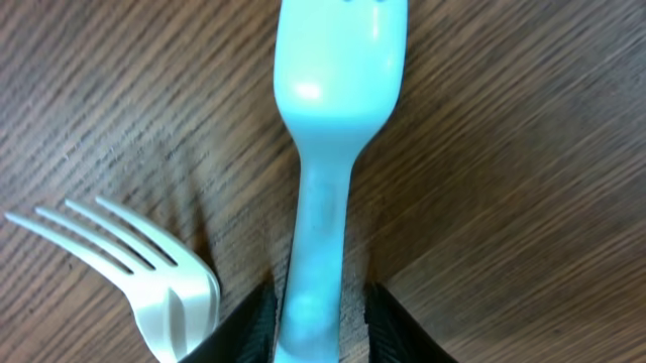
> For alignment with the white fork, is a left correction of the hand required? Format: JSON
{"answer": true}
> Tell me the distance between the camera and the white fork. (in m) Format: JSON
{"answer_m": 0.091}
> Report the white fork's offset above or below the gripper's aim line in the gripper's frame. (in m) Format: JSON Positive means up.
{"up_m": 0.005}
